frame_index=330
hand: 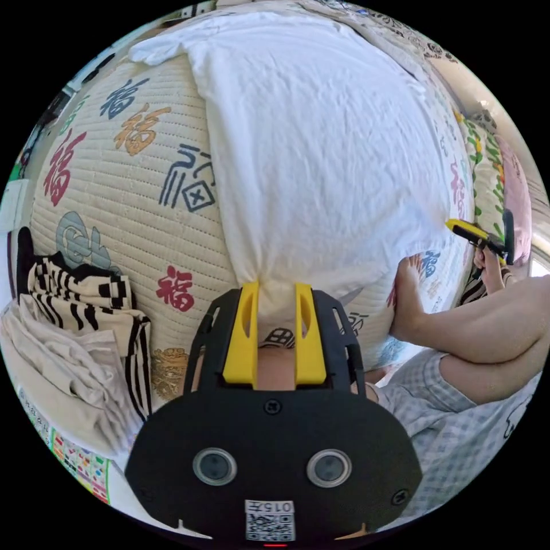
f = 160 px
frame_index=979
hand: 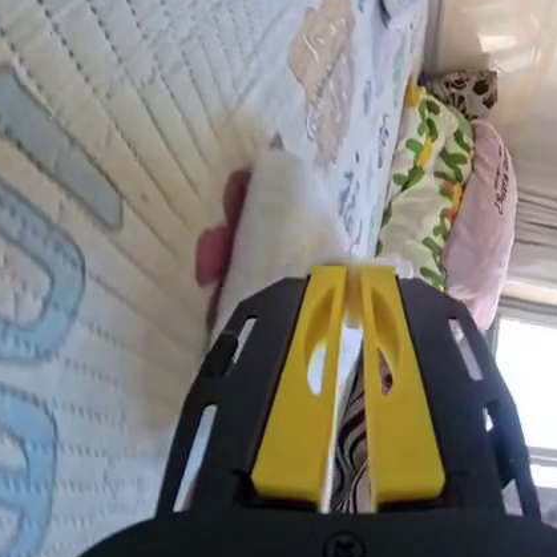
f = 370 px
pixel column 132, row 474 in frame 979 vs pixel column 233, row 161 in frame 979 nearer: pixel column 132, row 474 in frame 979
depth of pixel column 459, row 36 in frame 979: 138.2 cm
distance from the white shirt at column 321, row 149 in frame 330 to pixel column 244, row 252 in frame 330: 16.4 cm
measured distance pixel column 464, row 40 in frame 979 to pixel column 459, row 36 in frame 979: 3.5 cm
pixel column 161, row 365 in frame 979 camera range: 17.5 cm
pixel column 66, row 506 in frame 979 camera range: 11.9 cm
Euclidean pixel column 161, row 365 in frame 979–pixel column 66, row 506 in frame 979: 7.7 cm
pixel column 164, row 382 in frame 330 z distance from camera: 21.5 cm
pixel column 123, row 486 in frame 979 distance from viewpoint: 15.4 cm
